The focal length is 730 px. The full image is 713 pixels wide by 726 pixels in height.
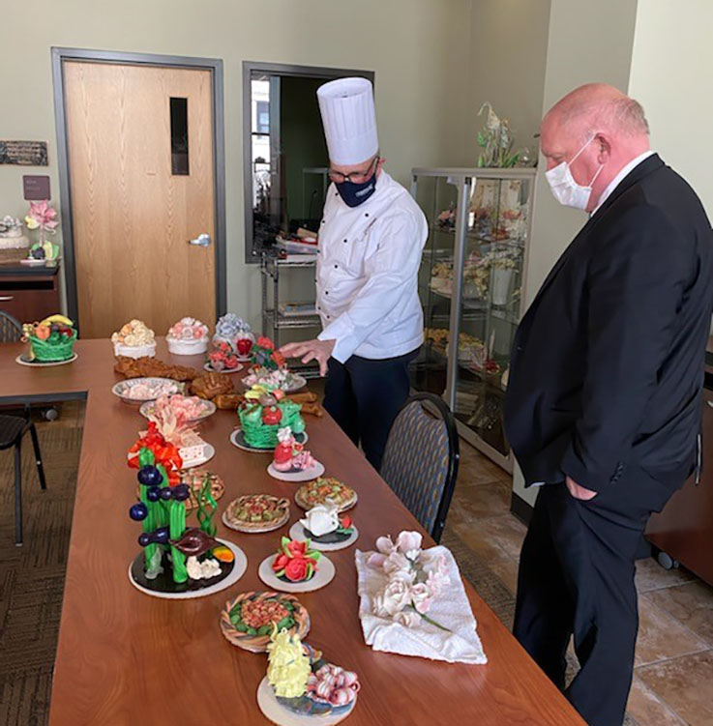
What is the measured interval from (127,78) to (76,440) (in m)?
2.12

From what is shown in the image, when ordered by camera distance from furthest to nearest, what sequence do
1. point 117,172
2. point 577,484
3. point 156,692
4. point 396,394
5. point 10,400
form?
point 117,172 → point 396,394 → point 10,400 → point 577,484 → point 156,692

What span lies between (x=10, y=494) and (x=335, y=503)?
2.28 metres

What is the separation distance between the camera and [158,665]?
1.04 metres

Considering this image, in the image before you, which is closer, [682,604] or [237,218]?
[682,604]

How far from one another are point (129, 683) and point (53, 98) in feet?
13.0

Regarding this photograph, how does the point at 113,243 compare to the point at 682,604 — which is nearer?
the point at 682,604

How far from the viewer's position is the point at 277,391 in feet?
6.19

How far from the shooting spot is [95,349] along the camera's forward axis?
275 cm

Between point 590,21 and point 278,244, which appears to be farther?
point 278,244

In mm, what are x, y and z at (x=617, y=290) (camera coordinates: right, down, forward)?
(514, -143, 1430)

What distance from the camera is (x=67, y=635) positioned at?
110 cm

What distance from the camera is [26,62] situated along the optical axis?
4.05 m

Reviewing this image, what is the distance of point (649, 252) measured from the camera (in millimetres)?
1414

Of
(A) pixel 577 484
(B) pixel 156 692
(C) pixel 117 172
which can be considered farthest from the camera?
(C) pixel 117 172

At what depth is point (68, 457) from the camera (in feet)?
11.8

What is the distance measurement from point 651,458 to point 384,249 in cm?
118

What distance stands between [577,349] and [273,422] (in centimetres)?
73

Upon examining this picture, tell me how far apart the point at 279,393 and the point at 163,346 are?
114cm

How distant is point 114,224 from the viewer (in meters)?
4.44

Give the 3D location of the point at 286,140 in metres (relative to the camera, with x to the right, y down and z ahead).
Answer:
(-0.45, -1.44, 4.71)

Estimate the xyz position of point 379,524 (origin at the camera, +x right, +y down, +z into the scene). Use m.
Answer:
(0.05, 0.32, 1.45)

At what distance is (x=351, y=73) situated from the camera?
15.0 feet
